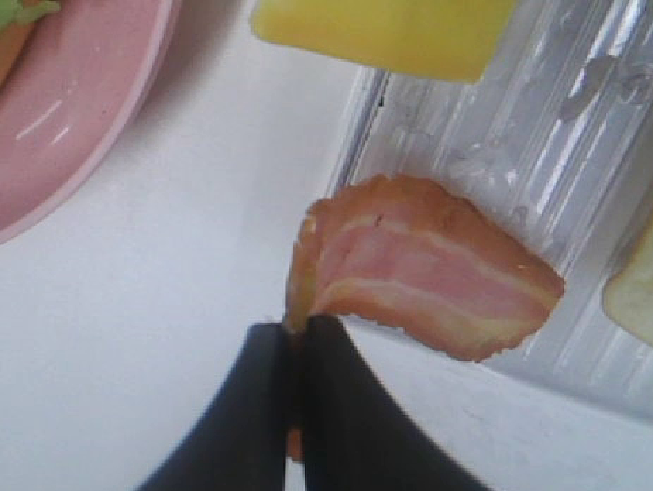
1. Estimate how far from the lens point (285, 65) is.
188 mm.
2. Given point (577, 23) and point (512, 453), return the one closer to the camera.
Point (577, 23).
3. Point (184, 287): how much farther than point (44, 20)?
39 mm.
4. How far does the camera sit from point (117, 367)?
235 mm.
5. Where along the depth axis is point (100, 150), counting from the camera?
165 mm.
6. how far between point (184, 287) and point (44, 20)
88 mm.
